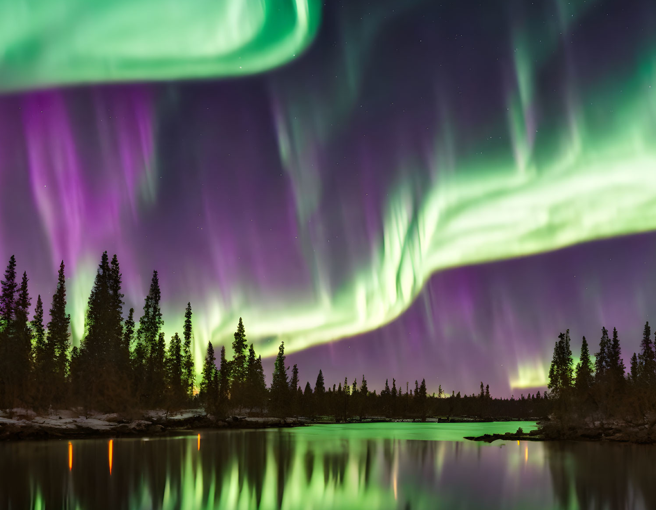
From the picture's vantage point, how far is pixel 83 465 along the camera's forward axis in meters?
33.1

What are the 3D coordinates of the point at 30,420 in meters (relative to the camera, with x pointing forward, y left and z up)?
(62.53, 33.89, -18.94)

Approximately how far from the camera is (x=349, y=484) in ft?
96.7

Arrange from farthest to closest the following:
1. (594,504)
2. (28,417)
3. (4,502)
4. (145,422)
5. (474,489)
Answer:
(145,422) → (28,417) → (474,489) → (594,504) → (4,502)

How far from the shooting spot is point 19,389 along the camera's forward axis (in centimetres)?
7711

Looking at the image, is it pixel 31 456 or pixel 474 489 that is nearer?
pixel 474 489

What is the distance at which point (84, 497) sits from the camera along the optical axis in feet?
72.5

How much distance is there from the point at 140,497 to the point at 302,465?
18202 mm

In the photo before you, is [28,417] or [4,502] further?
[28,417]

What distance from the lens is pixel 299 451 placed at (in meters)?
51.9

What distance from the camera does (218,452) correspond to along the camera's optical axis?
47.8 meters

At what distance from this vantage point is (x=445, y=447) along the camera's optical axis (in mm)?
64801

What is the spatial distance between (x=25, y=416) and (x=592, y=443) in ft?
242

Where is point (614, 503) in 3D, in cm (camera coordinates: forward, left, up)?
(2465, -1300, -1131)

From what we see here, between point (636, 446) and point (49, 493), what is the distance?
222 ft

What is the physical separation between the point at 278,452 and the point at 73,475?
25.2 meters

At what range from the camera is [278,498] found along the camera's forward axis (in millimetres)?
23979

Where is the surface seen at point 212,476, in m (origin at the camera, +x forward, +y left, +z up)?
(31.08, 6.59, -12.63)

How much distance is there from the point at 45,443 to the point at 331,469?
1177 inches

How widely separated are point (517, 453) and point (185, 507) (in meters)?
44.3

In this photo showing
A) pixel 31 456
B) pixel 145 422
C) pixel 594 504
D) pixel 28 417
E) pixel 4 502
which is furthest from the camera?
pixel 145 422

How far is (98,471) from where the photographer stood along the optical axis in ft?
101

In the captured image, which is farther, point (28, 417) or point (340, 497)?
point (28, 417)
